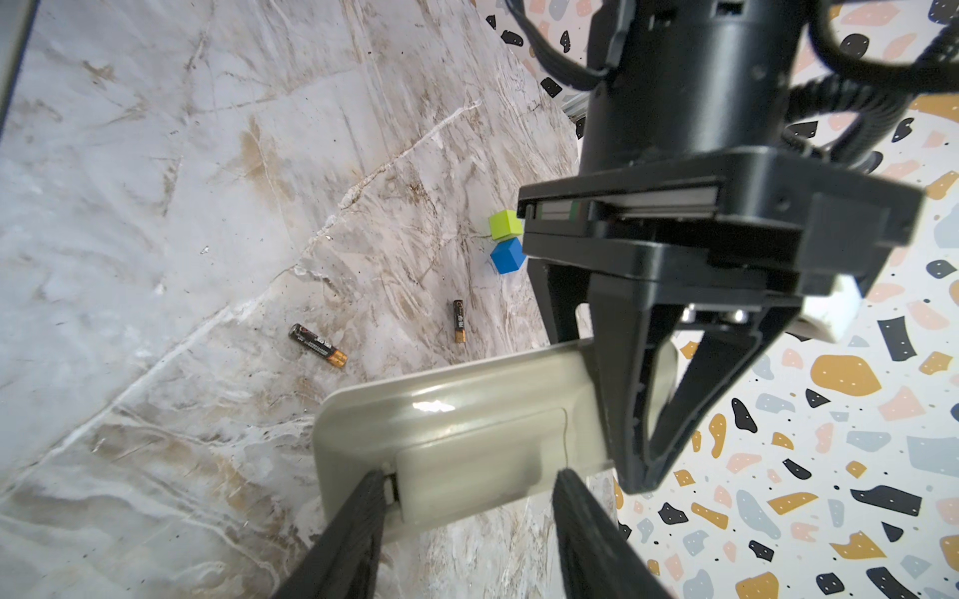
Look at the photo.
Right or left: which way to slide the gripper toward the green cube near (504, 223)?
right

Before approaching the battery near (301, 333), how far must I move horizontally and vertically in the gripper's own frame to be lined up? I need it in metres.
left: 0.115 metres / down: 0.039 metres

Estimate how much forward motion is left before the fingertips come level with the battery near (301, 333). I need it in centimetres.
roughly 13.6 centimetres

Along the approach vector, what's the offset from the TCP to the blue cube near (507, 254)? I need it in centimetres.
roughly 33.5 centimetres

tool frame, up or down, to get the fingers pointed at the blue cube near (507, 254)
down

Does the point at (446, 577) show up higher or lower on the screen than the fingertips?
lower

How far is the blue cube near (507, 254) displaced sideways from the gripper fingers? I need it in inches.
right: 1.9 inches

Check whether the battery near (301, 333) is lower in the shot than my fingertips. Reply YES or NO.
NO

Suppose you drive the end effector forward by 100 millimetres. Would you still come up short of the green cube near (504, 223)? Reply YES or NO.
YES

